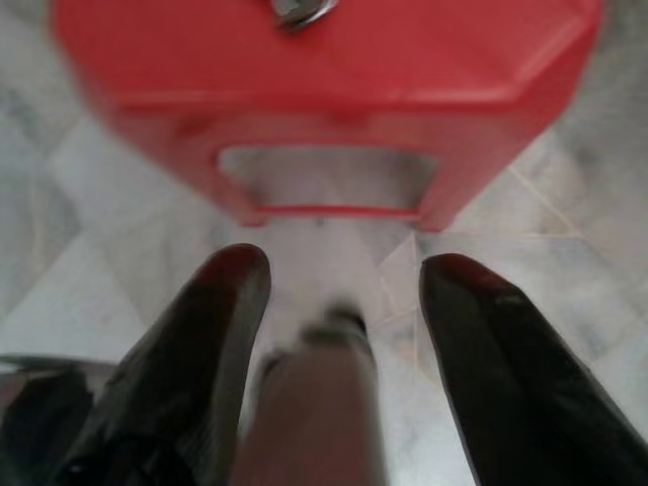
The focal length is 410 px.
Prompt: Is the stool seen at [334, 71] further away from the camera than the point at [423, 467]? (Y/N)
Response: N

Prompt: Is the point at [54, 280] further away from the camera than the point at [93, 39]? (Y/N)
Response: Y

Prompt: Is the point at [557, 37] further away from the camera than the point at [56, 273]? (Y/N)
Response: N

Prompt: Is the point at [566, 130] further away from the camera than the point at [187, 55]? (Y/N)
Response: Y

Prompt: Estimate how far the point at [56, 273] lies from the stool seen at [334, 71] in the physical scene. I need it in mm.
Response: ~659 mm

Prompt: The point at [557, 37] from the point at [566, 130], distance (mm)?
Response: ~497 mm

